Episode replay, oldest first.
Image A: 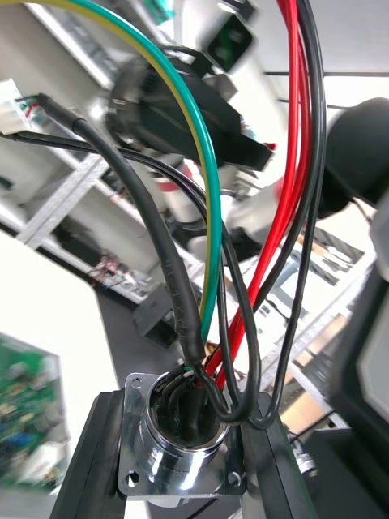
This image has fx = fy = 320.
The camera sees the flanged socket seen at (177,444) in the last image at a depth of 0.3 feet.
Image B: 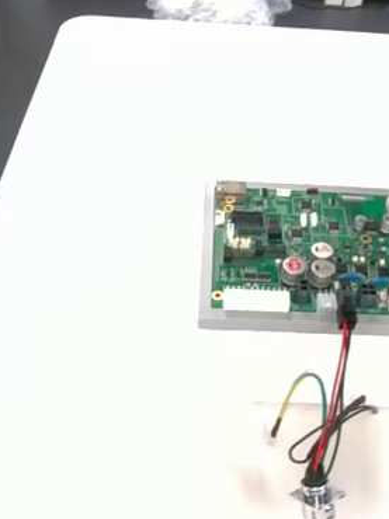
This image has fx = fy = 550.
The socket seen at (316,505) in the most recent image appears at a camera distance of 1.4 feet.
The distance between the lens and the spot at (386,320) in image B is 1.4 feet.
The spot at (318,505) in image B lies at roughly 1.4 feet from the camera.
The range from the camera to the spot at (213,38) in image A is 0.9 feet.
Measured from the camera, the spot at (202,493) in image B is 1.6 feet away.
